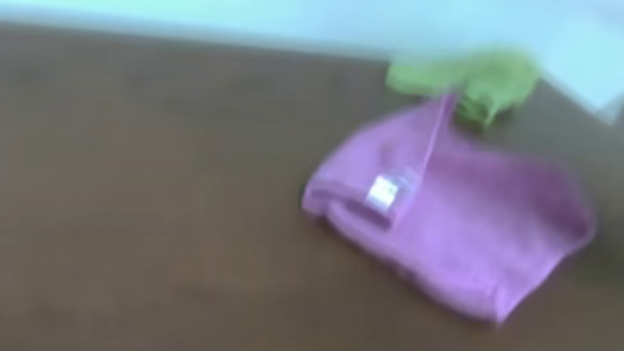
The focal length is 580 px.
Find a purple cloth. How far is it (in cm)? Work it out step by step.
Pixel: (469, 214)
Edge pixels: (353, 133), (551, 270)
Apparent span = sqrt((551 - 353)^2 + (270 - 133)^2) = 241 px
Physical span ≈ 21.8 cm
Distance from the camera = focal length * physical span / apparent span = 580 * 21.8 / 241 = 52.5 cm
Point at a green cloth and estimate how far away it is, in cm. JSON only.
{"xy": [494, 75], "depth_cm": 78.5}
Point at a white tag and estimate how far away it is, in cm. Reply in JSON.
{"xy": [382, 191], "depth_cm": 45.5}
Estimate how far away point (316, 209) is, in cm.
45.1
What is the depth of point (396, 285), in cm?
43.1
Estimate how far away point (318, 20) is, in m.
0.721
